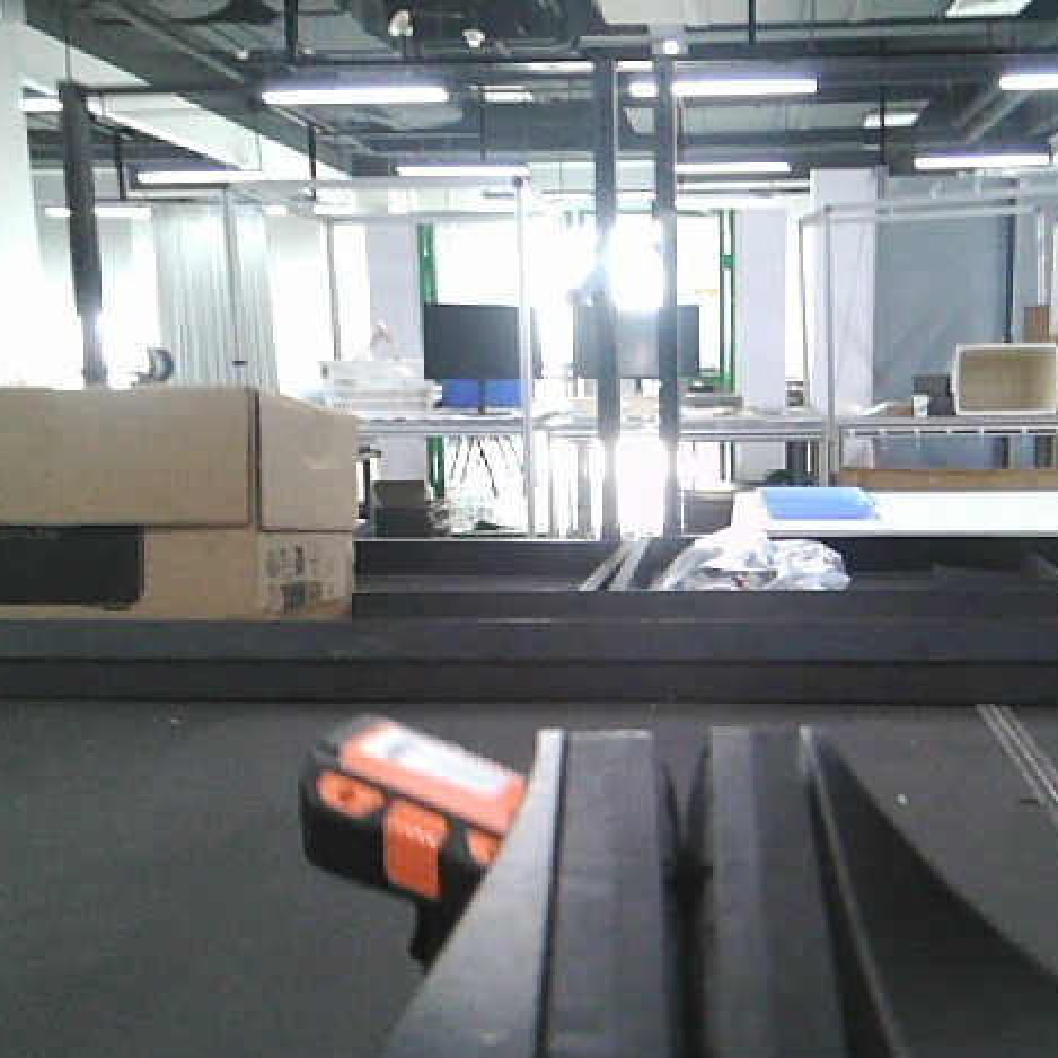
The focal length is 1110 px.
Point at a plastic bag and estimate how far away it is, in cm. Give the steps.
Pixel: (734, 558)
Edges: (673, 559), (842, 559)
Apparent span = 842 - 673 = 169 px
Actual span ≈ 27.7 cm
Distance = focal length * actual span / apparent span = 1110 * 27.7 / 169 = 181.9 cm
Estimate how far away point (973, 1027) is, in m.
0.069
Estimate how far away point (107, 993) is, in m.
0.581
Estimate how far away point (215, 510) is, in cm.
104.5
